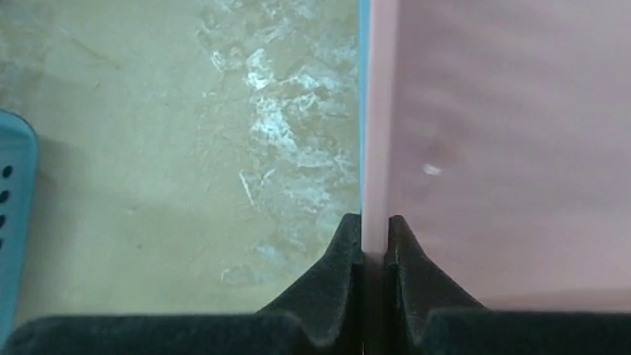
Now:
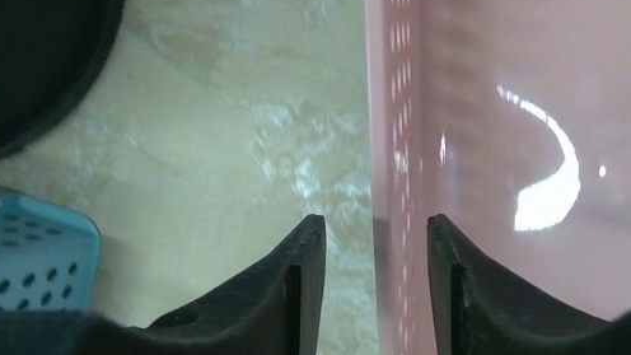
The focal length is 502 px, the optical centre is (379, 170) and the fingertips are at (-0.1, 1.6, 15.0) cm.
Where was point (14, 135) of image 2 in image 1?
out of view
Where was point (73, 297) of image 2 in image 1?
[11, 203]
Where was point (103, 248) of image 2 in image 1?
[41, 151]
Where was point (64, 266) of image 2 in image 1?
out of view
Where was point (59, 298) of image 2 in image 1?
out of view
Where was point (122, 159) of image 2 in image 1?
[55, 52]
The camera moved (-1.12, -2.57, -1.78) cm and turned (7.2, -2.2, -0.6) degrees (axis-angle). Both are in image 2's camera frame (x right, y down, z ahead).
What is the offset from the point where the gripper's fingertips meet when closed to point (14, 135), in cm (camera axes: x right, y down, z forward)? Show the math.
In image 1: out of view, so can't triangulate
Estimated depth: about 29.6 cm
Right of the camera: about -21.9 cm
Down from the camera: about -2.1 cm
Offset = (right, down, depth) - fingertips = (-21.9, -2.1, 29.6) - (-0.1, 1.6, 15.0) = (-21.8, -3.7, 14.6) cm
If I closed now, would that point be between the fingertips? no
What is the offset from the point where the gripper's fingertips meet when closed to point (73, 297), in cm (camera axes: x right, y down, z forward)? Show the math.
In image 1: (11, 203)
Lens distortion: small
Corrected for the turn = (11, 203) rotated by (-7.2, 2.2, 0.6) degrees = (34, 262)
Parallax in x = 34 - 73 = -39 px
Pixels from centre = 34 - 379 = -345 px
Depth = (focal length * move right - pixels from centre * move ahead) / parallax = (502 * (-1.12) - (-345) * (-1.78)) / (-39) = (-562.24 - 614.1) / (-39) = -1176.34 / (-39) = 30.2 cm
Right of the camera: about -18.7 cm
Down from the camera: about 7.7 cm
Offset = (right, down, depth) - fingertips = (-18.7, 7.7, 30.2) - (-0.1, 1.6, 15.0) = (-18.6, 6.1, 15.2) cm
If I closed now, would that point be between the fingertips? no
